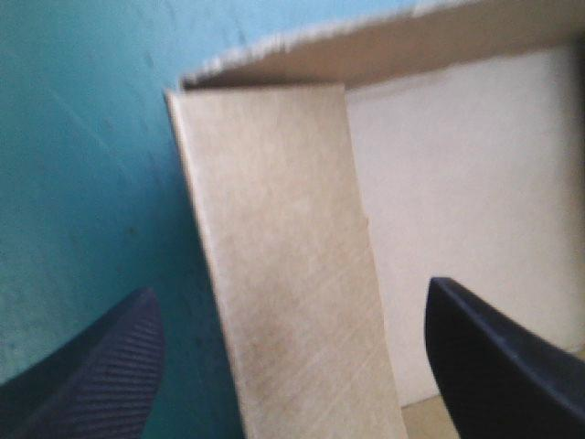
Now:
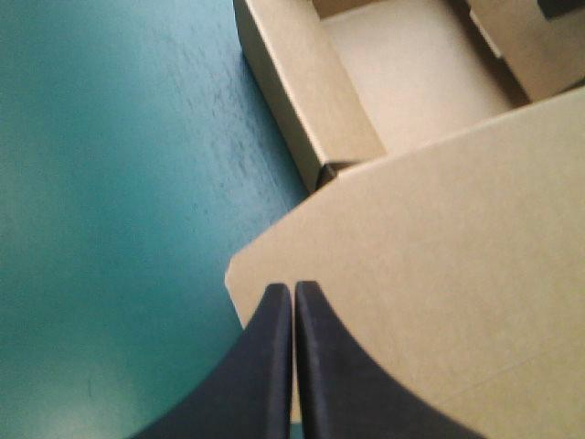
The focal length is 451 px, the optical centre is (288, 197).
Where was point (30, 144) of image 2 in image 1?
out of view
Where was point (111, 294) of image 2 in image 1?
out of view
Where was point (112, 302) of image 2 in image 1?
out of view
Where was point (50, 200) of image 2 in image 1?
out of view
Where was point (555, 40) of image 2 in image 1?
out of view
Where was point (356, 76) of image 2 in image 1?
[381, 224]
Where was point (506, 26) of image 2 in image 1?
out of view
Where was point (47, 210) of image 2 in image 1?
out of view
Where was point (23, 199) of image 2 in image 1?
out of view
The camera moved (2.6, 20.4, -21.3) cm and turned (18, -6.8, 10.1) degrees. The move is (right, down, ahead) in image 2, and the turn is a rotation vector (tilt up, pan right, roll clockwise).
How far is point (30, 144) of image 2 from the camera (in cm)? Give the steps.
In image 1: out of view, so can't triangulate
Depth ≈ 41.9 cm
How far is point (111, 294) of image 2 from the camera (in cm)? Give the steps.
In image 1: out of view, so can't triangulate
Depth ≈ 37.8 cm
